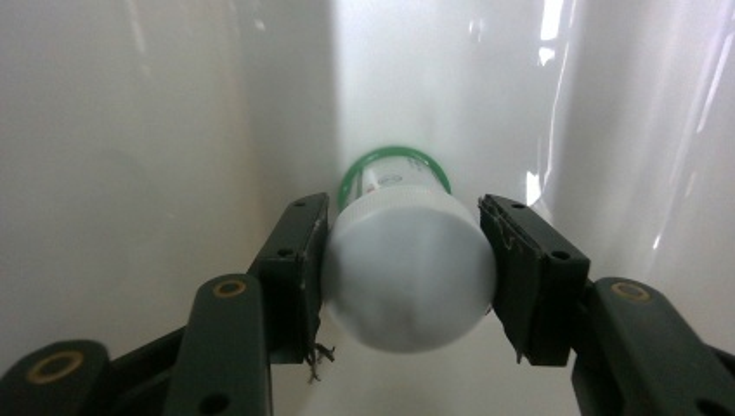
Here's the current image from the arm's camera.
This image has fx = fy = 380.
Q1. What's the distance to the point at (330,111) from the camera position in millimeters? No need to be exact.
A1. 129 millimeters

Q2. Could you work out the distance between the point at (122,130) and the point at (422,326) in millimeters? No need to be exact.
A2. 123 millimeters

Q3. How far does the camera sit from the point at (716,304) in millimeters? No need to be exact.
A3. 157 millimeters

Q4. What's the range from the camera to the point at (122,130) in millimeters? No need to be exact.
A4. 132 millimeters

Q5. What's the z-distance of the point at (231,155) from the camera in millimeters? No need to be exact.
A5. 136 millimeters

